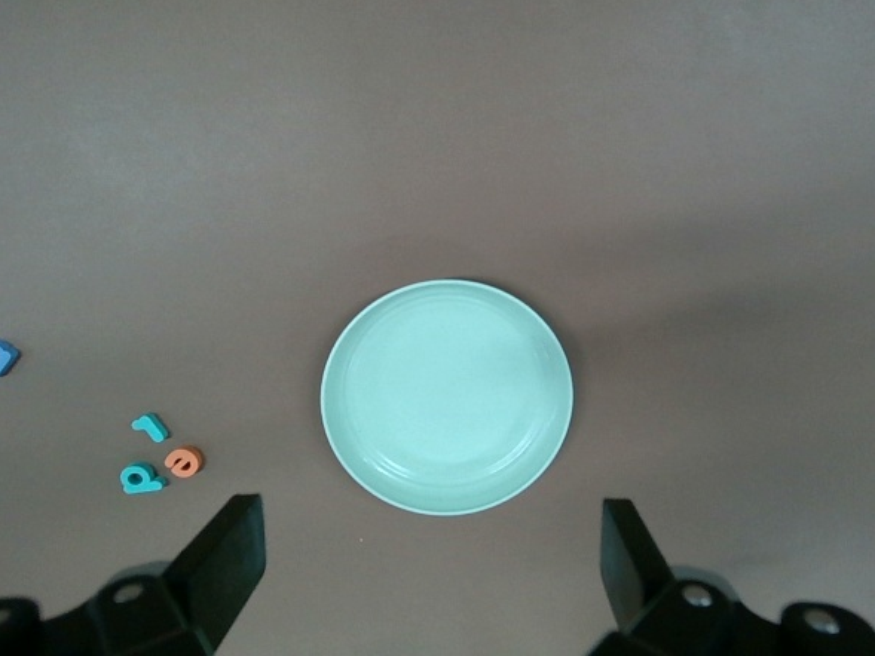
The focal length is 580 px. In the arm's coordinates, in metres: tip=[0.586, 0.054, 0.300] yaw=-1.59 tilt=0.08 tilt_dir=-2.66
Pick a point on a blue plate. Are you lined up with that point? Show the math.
Blue plate: at (447, 385)
Spot straight below the gripper: (443, 306)
Offset right in the picture ≈ 0.002 m
Offset up in the picture ≈ -0.067 m
Picture right, in the arm's axes = (cos(yaw), sin(yaw)) = (cos(-1.59), sin(-1.59)) = (-0.019, -1.000)
Picture up, in the arm's axes = (-sin(yaw), cos(yaw)) = (1.000, -0.019)
Move = offset right × picture right + offset up × picture up = 0.002 × (-0.019, -1.000) + (-0.067) × (1.000, -0.019) = (-0.067, -0.001) m
New position = tip + move = (0.586, 0.054) + (-0.067, -0.001) = (0.519, 0.053) m
Distance to move = √((-0.067)² + (-0.001)²) = 0.067 m
Lined up (within 0.02 m)? 0.067 ≥ 0.02, so no
